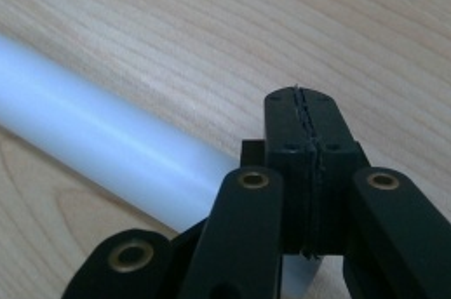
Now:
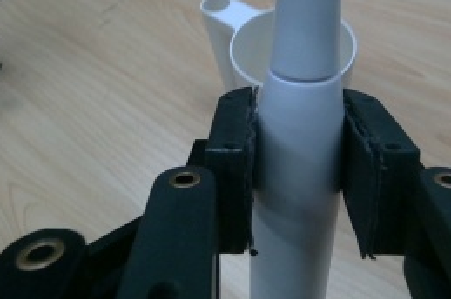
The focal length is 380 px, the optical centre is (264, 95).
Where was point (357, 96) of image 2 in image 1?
on the gripper
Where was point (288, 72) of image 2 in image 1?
moved
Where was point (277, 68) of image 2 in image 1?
moved
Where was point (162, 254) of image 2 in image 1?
on the gripper
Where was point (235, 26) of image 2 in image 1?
out of view
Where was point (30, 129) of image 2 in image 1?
out of view
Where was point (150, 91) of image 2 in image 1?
out of view
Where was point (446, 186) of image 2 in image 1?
on the gripper
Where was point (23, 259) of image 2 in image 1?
on the gripper
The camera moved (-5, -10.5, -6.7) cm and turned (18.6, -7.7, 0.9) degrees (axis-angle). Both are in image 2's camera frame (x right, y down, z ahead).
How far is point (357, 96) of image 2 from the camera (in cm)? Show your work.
Same point in image 1: it moves with the camera, so can't triangulate
Depth ≈ 10.0 cm
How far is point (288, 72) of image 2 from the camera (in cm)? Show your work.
Same point in image 1: it moved, so can't triangulate
Depth ≈ 8.2 cm
